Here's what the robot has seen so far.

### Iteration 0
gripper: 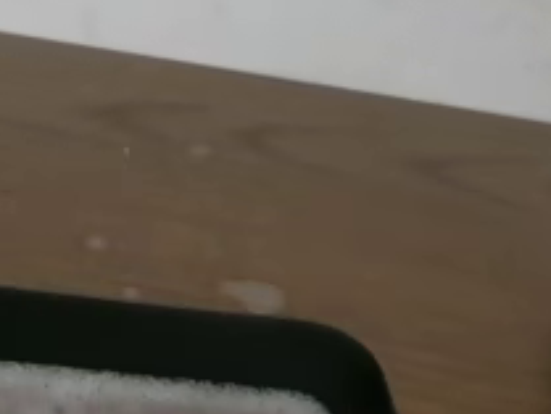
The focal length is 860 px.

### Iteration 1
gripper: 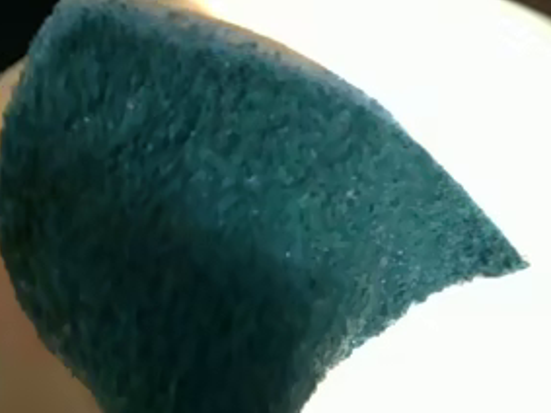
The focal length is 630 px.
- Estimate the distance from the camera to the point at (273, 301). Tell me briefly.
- 74 mm or so.
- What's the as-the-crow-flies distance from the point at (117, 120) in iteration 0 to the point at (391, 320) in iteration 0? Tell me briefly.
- About 207 mm, straight-line.
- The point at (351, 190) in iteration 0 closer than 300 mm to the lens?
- No.
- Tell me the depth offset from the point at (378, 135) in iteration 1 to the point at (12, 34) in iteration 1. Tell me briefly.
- 38 mm more distance.
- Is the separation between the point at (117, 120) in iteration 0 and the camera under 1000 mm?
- Yes.
